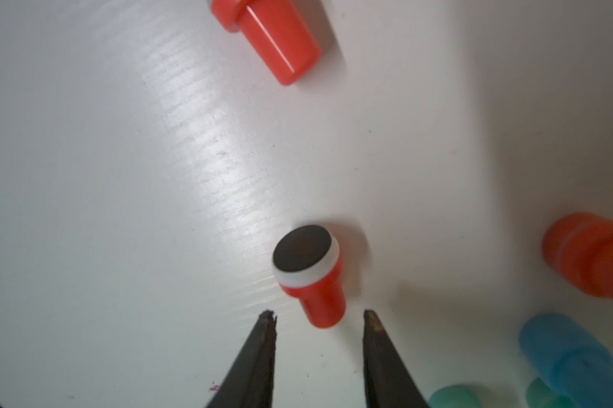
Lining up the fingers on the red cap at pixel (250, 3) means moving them 21 mm left and 99 mm up.
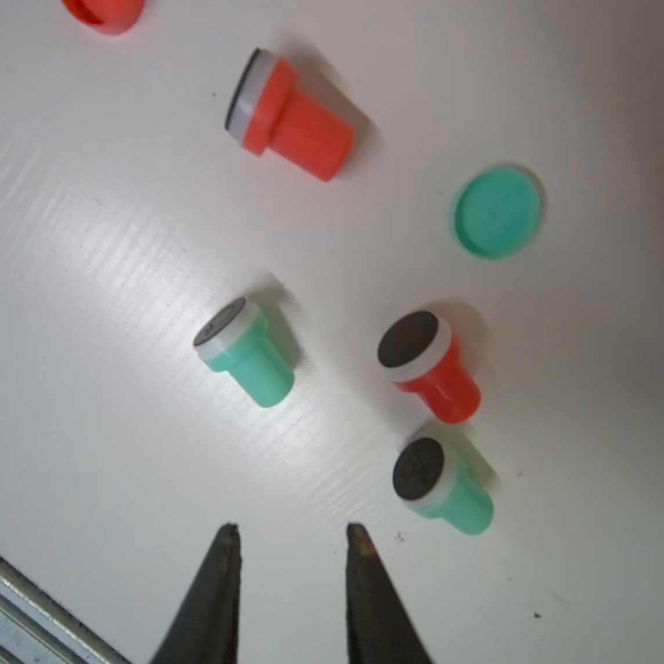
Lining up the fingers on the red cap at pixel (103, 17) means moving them 64 mm left and 117 mm up.
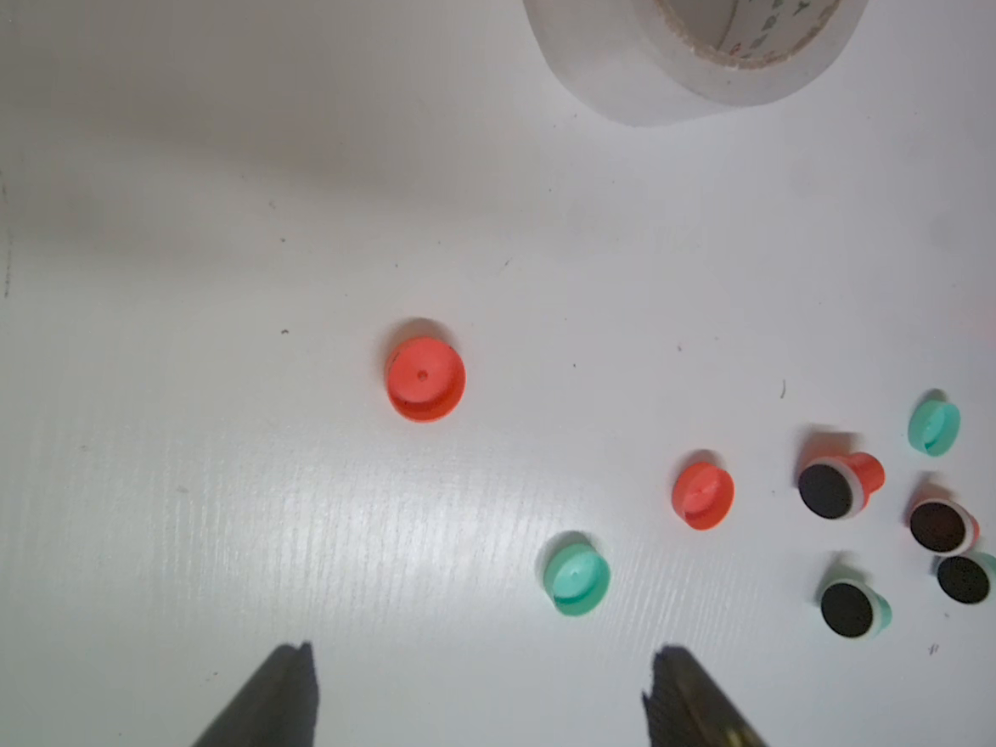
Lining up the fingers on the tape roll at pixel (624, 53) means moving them 38 mm right and 87 mm up.
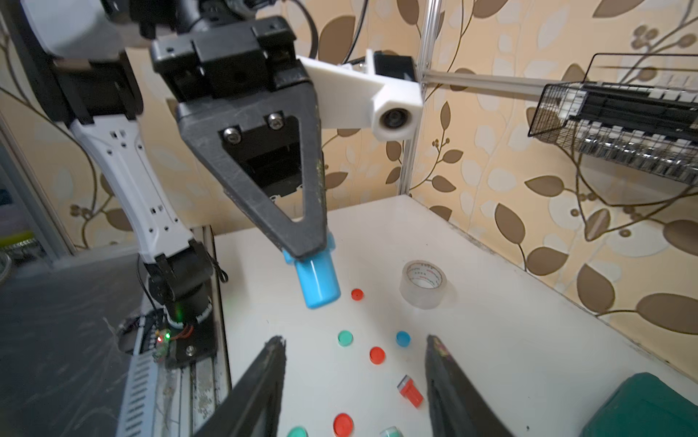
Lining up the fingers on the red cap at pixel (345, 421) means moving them 15 mm left and 311 mm down.
